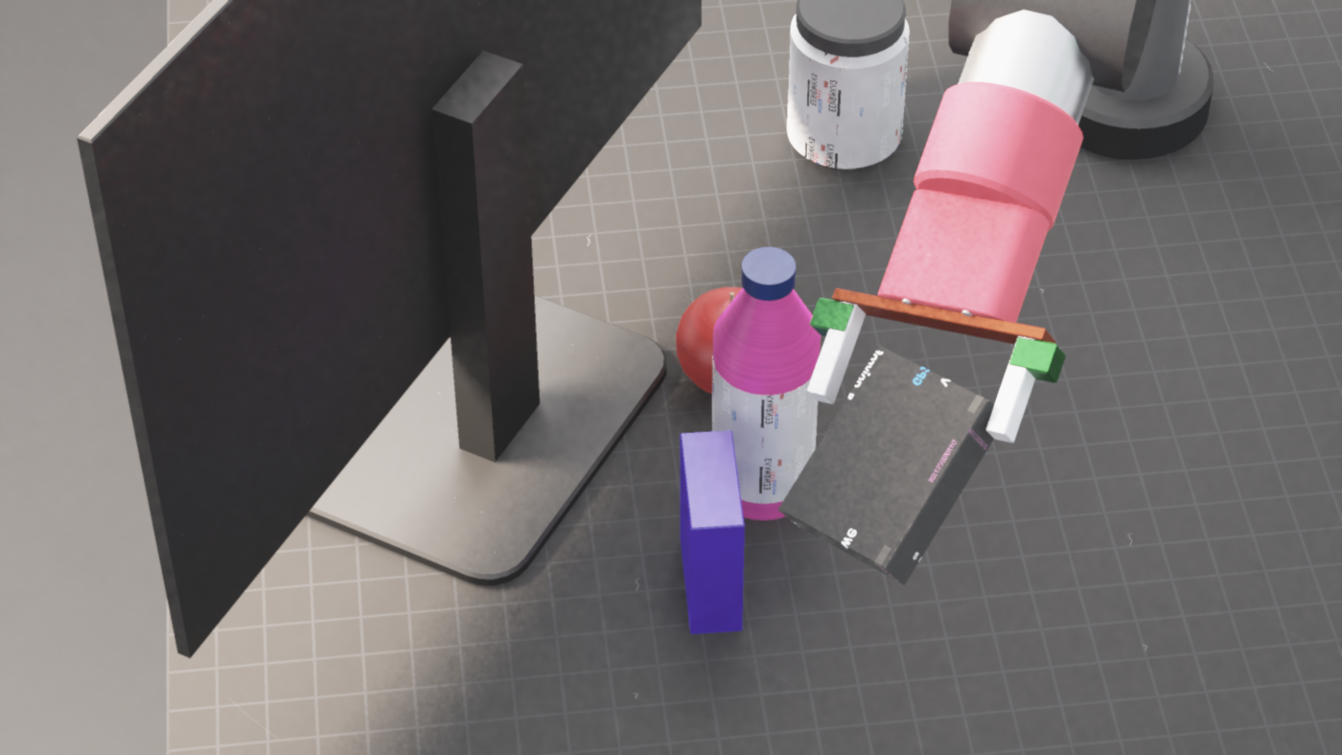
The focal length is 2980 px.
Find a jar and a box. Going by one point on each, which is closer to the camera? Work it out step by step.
Jar: at (847, 80), depth ≈ 192.2 cm
Box: at (711, 532), depth ≈ 164.6 cm
Comparison: 164.6 < 192.2
Answer: box
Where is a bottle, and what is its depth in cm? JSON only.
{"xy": [766, 381], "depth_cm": 168.5}
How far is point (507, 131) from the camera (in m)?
1.641
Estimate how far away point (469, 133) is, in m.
1.601
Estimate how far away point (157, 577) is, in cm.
278.4
